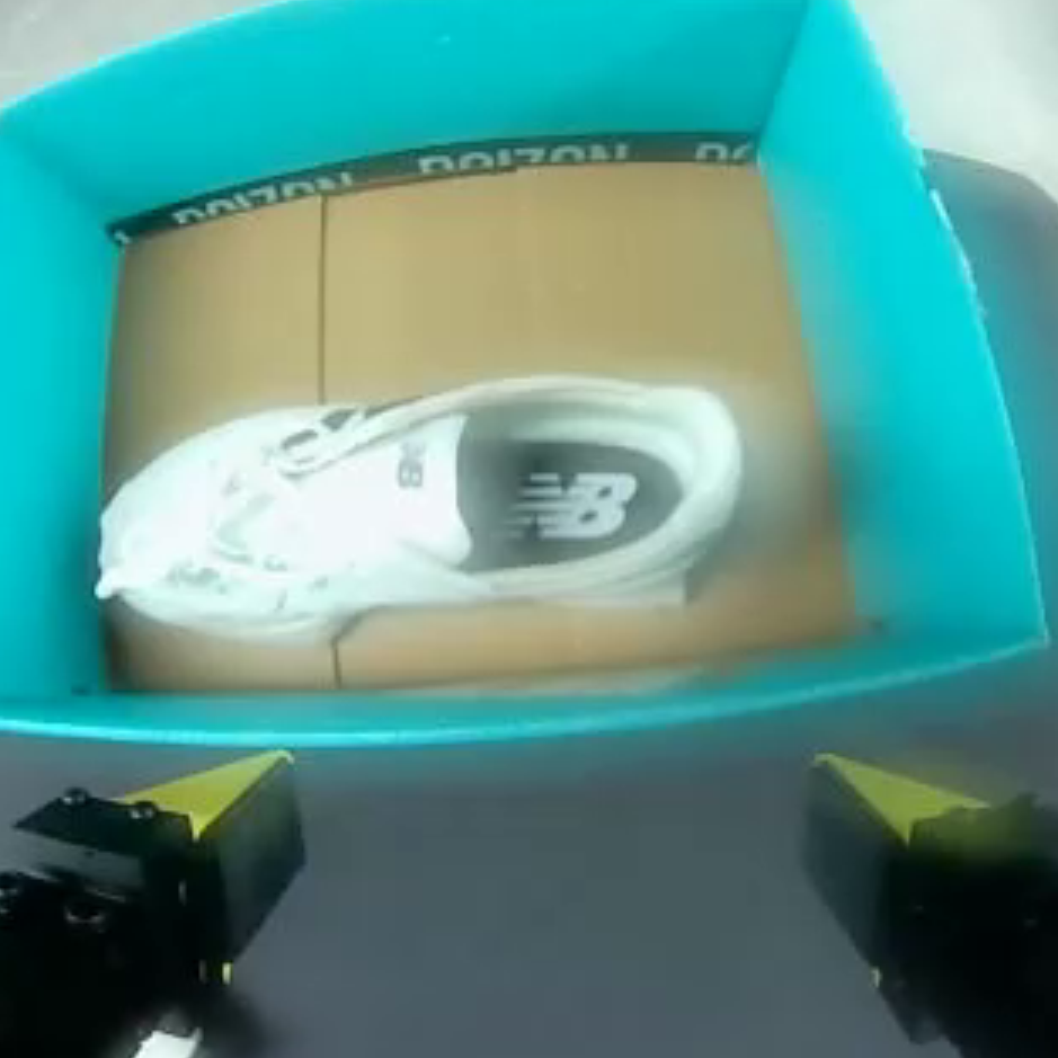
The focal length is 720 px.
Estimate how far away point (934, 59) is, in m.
1.26
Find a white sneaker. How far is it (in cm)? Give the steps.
Location: (289, 525)
Edges: (406, 405), (429, 603)
Apparent size = √((429 - 406)² + (603 - 405)²) = 199 px
Actual size ≈ 7.0 cm
Distance from the camera = focal length × actual size / apparent size = 720 × 7.0 / 199 = 25.3 cm
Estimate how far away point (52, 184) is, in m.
0.28
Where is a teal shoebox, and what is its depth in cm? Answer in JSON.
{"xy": [535, 59], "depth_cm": 28.2}
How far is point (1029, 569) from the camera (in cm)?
18.6
